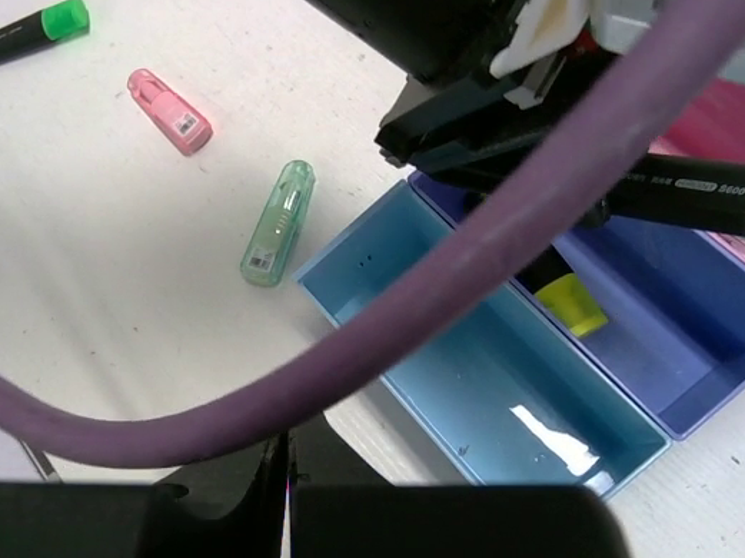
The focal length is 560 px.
In the pointing direction, the distance still to close between the jaws and the green-black marker at pixel 30,30 is 38 centimetres.
Taken left-right from the claw, the light blue tray at pixel 456,375 is located 9 centimetres to the right.
The TCP must translate sideways to align with the green-black marker at pixel 30,30, by 22 centimetres to the left.
The light blue tray at pixel 456,375 lies ahead of the gripper tips, along the gripper axis, by 10 centimetres.
